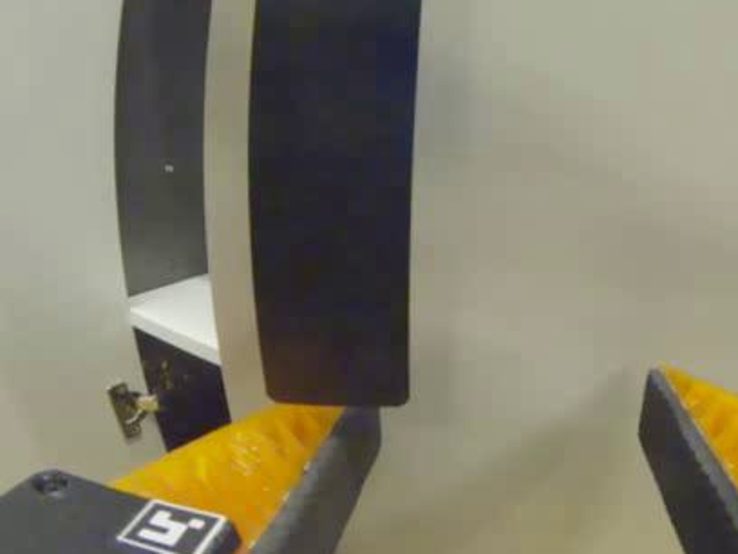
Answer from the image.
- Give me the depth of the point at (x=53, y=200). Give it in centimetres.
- 35.0 cm
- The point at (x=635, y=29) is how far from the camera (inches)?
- 5.4 in
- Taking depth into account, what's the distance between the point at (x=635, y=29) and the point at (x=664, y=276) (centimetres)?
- 8.6 cm
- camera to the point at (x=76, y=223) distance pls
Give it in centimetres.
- 37.2 cm
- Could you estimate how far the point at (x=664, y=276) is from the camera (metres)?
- 0.164 m
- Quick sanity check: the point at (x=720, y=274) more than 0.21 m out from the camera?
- no
